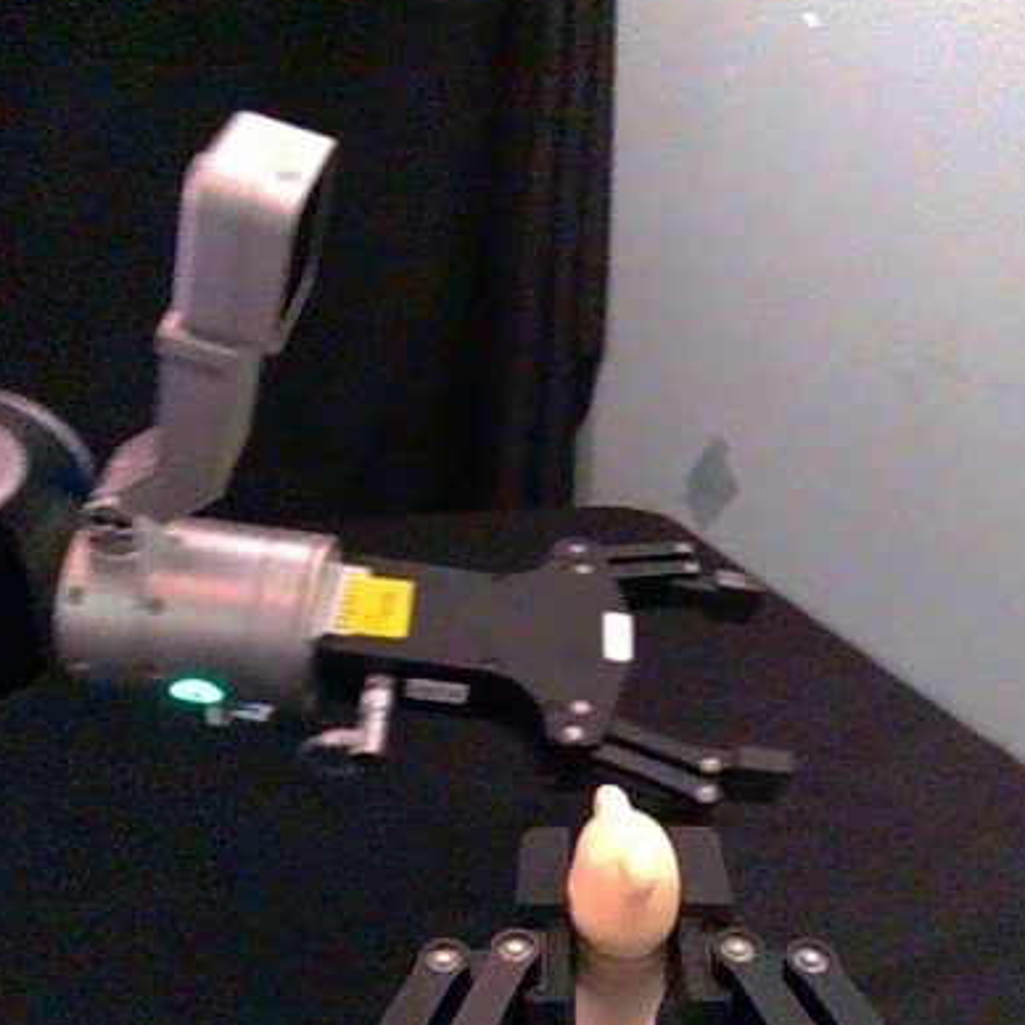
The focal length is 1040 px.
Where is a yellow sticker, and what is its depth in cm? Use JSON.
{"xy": [373, 603], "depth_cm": 32.5}
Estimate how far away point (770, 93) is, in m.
0.691
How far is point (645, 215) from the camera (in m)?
0.853
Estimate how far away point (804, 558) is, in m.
0.701
